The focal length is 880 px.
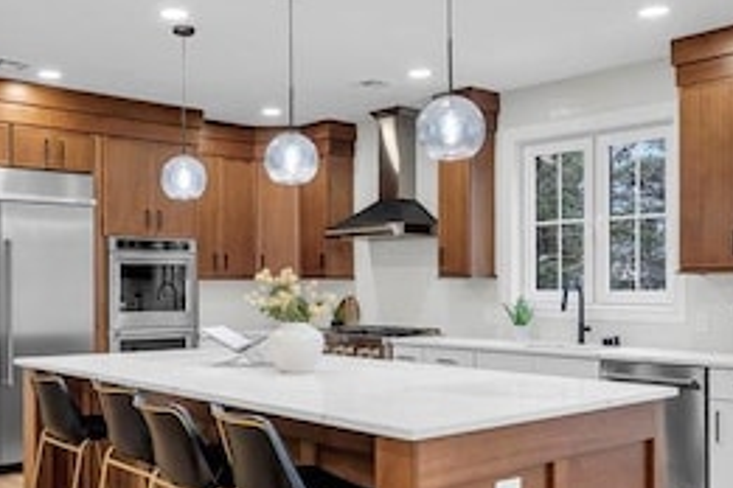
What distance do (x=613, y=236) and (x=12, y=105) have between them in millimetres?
4048

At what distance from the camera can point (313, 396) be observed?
2928 mm

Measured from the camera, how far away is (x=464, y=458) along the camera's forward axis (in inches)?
101

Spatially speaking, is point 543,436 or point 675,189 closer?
point 543,436

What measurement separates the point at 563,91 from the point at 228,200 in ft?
9.26

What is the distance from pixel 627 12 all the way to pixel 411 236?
2523 mm

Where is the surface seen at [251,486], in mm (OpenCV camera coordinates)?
(-356, 743, 2645)

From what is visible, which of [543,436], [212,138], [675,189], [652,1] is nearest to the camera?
[543,436]

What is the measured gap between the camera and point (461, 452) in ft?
8.40

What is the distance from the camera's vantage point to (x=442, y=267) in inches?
250

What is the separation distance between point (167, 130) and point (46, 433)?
10.4 ft

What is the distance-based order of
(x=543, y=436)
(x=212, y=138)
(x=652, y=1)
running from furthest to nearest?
(x=212, y=138)
(x=652, y=1)
(x=543, y=436)

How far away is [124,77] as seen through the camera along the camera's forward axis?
5.73 meters

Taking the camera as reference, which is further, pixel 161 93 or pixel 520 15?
pixel 161 93

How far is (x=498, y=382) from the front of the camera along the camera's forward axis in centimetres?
344

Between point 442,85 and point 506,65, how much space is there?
0.66 m

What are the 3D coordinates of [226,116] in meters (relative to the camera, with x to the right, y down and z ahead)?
(-1.15, -1.03, 7.09)

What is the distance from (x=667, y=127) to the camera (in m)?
5.50

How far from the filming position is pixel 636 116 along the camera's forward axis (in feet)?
18.3

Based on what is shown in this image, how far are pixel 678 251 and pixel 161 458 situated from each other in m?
3.41

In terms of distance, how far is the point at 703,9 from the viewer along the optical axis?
454cm

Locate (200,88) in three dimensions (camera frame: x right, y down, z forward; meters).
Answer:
(-1.16, -1.08, 6.08)

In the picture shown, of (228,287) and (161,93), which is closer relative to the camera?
(161,93)
